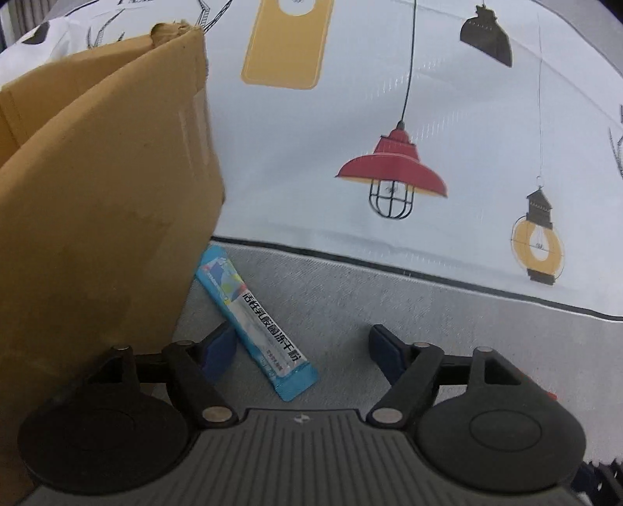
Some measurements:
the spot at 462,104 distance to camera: 18.2 cm
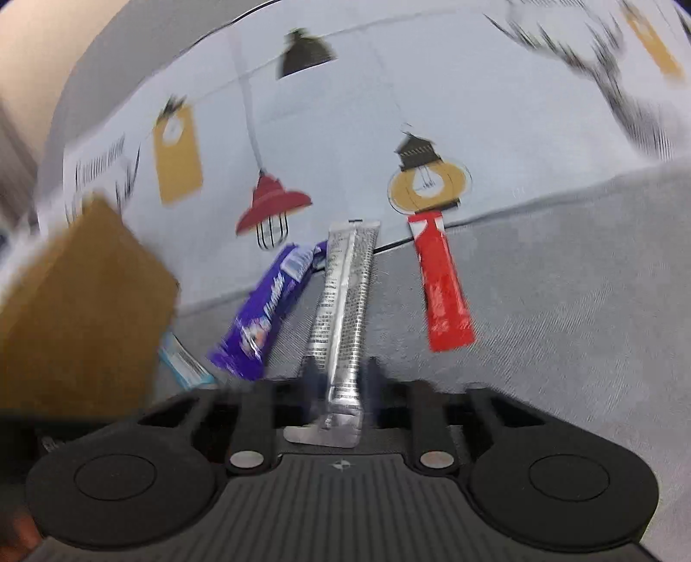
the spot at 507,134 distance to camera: 21.6 cm
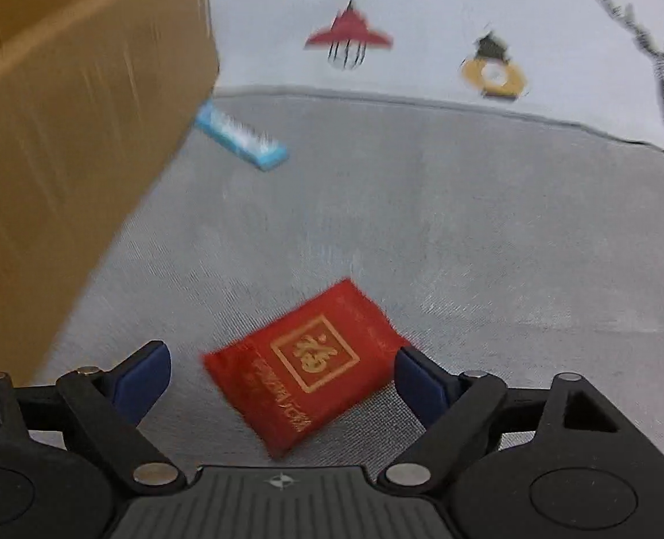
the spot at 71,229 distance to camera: 18.1 cm
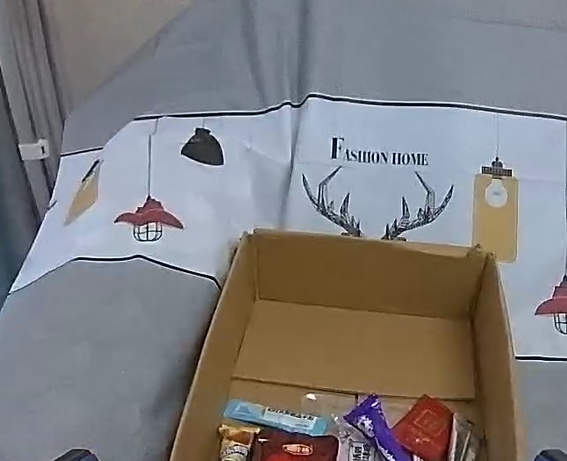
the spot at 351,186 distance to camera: 82.8 cm
